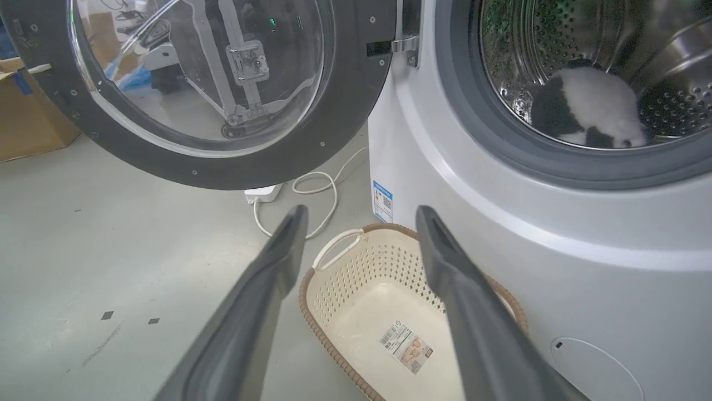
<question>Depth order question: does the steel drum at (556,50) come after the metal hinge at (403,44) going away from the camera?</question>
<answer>yes</answer>
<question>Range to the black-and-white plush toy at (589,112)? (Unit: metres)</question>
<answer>0.417 metres</answer>
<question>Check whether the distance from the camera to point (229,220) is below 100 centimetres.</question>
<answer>yes</answer>
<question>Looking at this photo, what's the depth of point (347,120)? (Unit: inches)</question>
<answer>17.0 inches</answer>
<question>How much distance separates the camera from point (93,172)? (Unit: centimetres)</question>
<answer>110.3 centimetres</answer>
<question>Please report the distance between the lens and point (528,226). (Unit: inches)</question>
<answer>14.3 inches</answer>
